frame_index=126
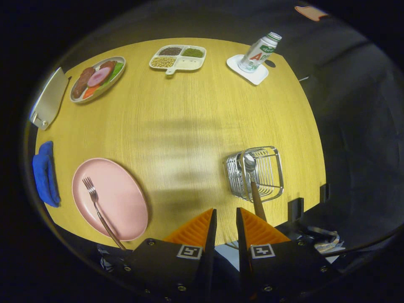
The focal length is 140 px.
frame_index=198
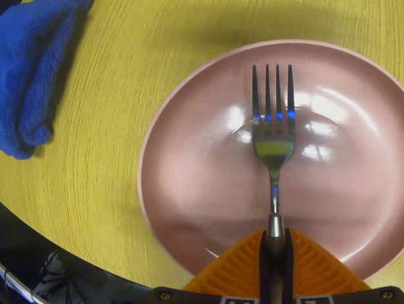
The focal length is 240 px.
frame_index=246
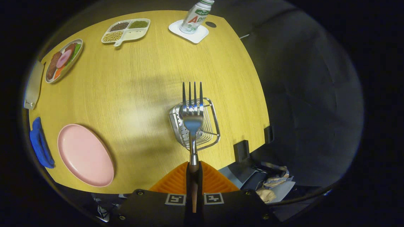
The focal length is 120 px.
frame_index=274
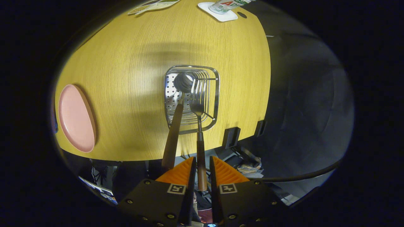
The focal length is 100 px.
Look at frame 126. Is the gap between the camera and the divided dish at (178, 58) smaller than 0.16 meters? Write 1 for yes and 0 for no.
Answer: 0
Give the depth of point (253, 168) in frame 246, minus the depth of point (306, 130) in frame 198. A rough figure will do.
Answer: 0.83 meters.
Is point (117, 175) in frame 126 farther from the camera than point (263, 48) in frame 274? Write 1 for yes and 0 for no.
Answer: 0
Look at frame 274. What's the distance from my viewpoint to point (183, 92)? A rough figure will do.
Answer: Around 0.22 meters.
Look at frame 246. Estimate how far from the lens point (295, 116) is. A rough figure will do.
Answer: Around 0.59 meters.
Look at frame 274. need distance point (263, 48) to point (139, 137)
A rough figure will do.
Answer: Around 0.56 meters.
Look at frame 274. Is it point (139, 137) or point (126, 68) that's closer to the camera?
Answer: Point (126, 68).
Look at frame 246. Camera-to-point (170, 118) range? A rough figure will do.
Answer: Around 0.27 meters.
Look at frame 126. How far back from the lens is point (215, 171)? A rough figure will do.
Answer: Around 0.29 meters.
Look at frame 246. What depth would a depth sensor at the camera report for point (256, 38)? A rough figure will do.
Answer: Around 0.58 meters.
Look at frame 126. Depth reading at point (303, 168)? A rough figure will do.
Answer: Around 0.34 meters.
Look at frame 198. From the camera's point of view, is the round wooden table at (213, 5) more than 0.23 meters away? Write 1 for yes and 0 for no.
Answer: 0
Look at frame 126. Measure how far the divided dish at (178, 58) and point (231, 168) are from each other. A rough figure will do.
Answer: Around 0.40 meters.
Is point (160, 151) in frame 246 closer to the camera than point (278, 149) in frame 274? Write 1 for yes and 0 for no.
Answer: 1
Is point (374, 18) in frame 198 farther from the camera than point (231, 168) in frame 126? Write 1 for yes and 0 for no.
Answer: 0
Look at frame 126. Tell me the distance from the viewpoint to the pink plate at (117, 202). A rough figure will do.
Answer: Around 0.23 meters.
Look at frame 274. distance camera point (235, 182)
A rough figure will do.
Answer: Around 0.08 meters.
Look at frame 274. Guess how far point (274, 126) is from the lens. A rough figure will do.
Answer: Around 0.68 meters.
